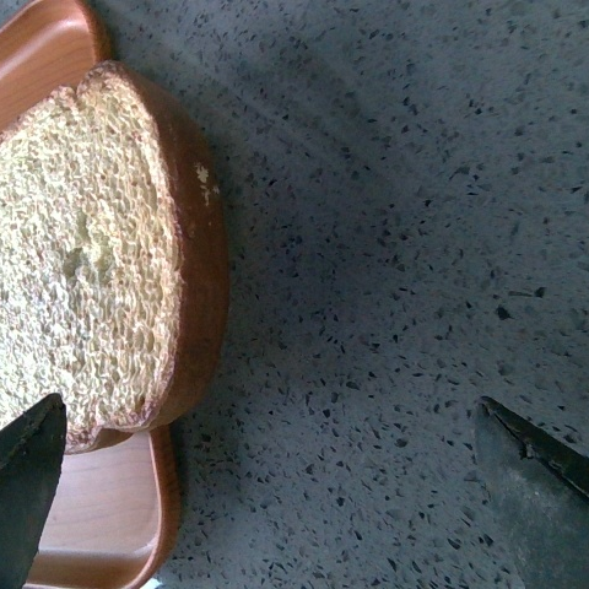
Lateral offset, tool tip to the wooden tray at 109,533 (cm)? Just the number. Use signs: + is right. -5.1
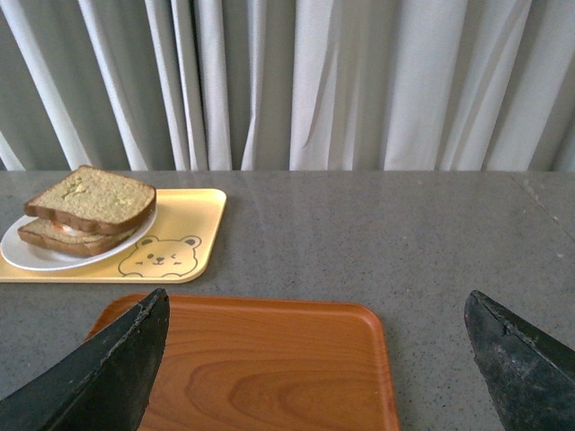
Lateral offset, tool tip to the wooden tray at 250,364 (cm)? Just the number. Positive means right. -4.5
